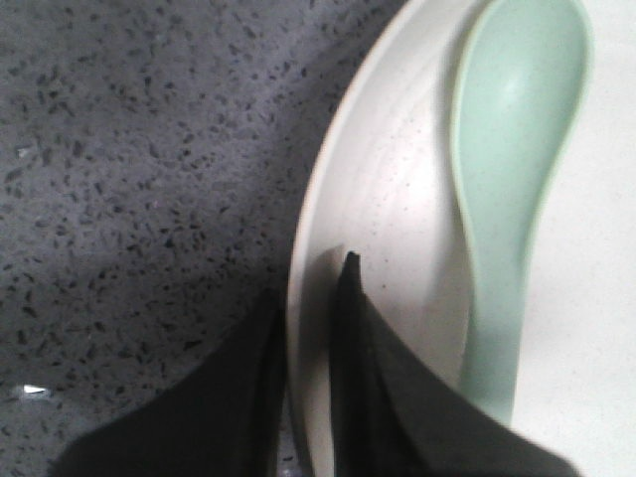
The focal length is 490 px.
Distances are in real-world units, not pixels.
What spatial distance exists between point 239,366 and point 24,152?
8.1 centimetres

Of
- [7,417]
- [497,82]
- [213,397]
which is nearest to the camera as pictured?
[213,397]

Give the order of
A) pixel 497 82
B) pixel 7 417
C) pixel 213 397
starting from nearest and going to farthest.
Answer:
1. pixel 213 397
2. pixel 7 417
3. pixel 497 82

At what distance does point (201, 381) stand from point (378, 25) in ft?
0.372

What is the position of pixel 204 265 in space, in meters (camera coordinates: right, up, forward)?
(-0.031, -0.013, 0.132)

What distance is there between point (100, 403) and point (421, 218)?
10.0 centimetres

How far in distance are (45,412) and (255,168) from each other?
8.1cm

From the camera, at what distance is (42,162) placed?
0.122m

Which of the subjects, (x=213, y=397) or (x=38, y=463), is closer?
(x=213, y=397)

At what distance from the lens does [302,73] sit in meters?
0.141

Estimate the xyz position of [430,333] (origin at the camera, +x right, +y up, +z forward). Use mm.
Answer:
(34, -35, 148)

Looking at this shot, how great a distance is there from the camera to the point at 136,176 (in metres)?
0.128

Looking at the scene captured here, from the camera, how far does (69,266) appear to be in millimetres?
123

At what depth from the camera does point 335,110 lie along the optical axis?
5.64 inches

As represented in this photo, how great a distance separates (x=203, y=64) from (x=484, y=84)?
0.082 metres

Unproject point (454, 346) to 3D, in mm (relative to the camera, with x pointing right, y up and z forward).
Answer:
(42, -40, 150)

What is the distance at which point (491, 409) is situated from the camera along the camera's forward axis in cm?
15.3

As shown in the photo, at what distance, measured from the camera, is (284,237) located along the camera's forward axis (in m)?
0.139

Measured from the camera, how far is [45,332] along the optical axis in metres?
0.122

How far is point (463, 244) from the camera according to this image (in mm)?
149

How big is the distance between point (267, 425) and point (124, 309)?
55 millimetres

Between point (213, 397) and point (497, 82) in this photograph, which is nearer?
point (213, 397)
